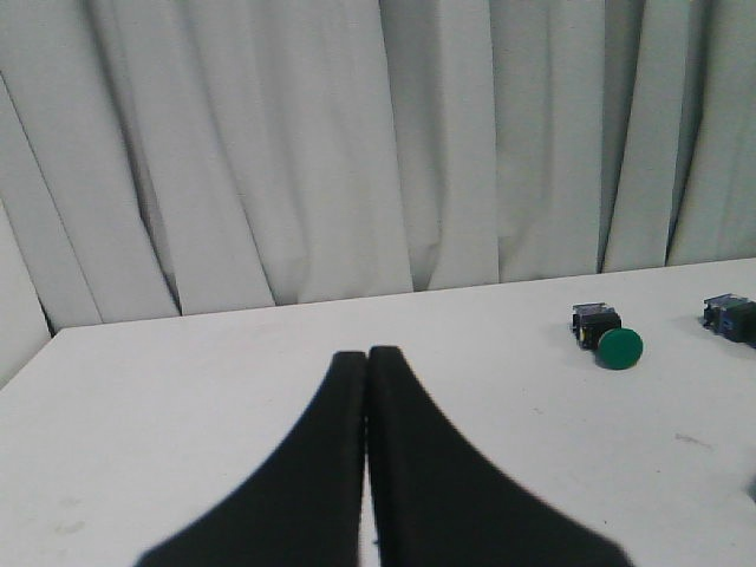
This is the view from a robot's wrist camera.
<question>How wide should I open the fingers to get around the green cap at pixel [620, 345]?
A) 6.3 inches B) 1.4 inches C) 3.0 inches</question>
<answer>B)</answer>
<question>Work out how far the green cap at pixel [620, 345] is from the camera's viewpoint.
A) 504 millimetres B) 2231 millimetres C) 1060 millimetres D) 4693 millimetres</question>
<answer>A)</answer>
